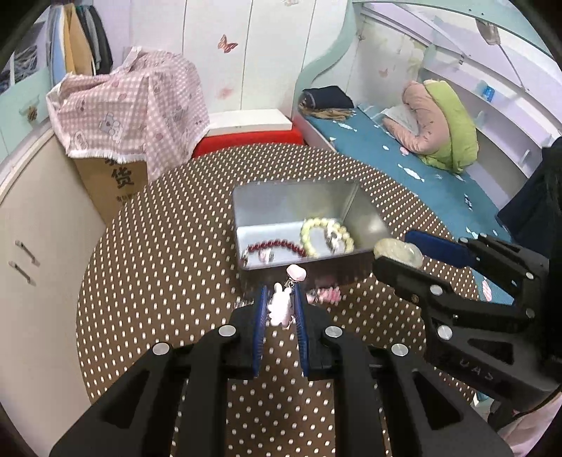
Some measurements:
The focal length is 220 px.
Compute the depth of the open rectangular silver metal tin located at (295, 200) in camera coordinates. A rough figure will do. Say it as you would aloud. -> Twenty-five centimetres.
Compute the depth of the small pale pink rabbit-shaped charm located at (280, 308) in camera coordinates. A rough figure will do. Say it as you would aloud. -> Twelve centimetres.
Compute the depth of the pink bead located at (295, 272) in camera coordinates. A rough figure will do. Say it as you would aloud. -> Fourteen centimetres.
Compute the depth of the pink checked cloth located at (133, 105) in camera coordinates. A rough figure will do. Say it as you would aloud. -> Fifty centimetres.
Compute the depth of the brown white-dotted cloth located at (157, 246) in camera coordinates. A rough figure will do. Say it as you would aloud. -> Twenty-four centimetres.
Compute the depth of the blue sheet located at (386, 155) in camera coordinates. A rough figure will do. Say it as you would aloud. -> One hundred eight centimetres.
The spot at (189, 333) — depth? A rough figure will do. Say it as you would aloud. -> Eighteen centimetres.
